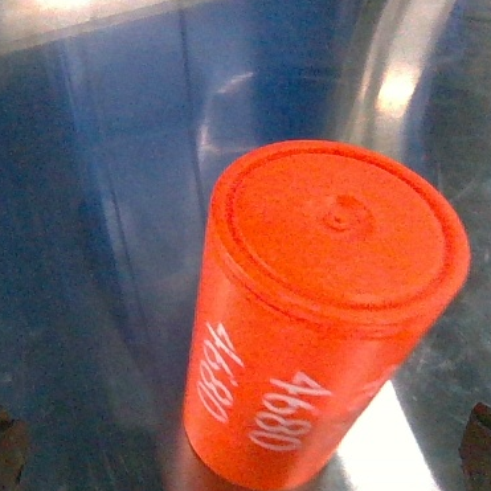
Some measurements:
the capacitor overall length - 8.4 centimeters
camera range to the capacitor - 8.7 centimeters
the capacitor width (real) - 4.6 centimeters
